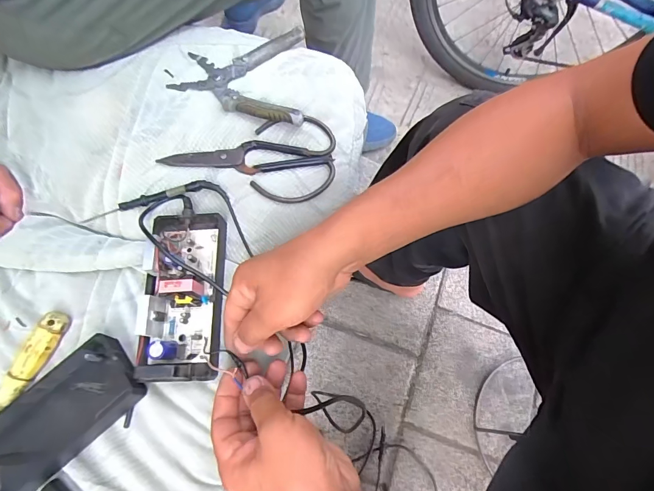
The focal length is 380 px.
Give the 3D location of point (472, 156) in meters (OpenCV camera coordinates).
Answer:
(0.119, -0.073, 0.312)

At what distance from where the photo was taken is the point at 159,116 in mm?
458

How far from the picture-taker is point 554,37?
3.586 feet

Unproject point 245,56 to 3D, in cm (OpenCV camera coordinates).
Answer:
(-9.9, -23.1, 46.6)

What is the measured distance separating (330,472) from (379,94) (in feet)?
3.089

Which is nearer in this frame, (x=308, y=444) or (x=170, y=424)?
(x=308, y=444)

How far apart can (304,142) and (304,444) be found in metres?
0.312

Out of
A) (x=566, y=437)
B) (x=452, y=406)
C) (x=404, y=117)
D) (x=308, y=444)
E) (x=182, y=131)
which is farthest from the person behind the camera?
(x=404, y=117)

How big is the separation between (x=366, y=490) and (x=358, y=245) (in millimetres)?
583

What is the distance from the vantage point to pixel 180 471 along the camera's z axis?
35.6cm

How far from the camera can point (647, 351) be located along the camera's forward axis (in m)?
0.275

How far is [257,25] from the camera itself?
102.6 centimetres

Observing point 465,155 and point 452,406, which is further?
point 452,406

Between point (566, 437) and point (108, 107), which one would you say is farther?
point (108, 107)

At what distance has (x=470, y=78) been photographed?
110.2 cm

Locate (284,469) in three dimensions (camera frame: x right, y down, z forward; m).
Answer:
(-0.030, 0.161, 0.273)

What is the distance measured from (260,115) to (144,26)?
182 mm

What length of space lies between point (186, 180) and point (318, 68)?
0.218 m

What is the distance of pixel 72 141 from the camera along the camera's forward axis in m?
0.450

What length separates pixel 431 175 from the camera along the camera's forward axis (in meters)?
0.316

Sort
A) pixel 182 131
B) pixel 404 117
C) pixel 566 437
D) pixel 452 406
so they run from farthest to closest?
pixel 404 117
pixel 452 406
pixel 182 131
pixel 566 437

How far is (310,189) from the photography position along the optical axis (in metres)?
0.428

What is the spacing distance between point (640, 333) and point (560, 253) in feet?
0.393
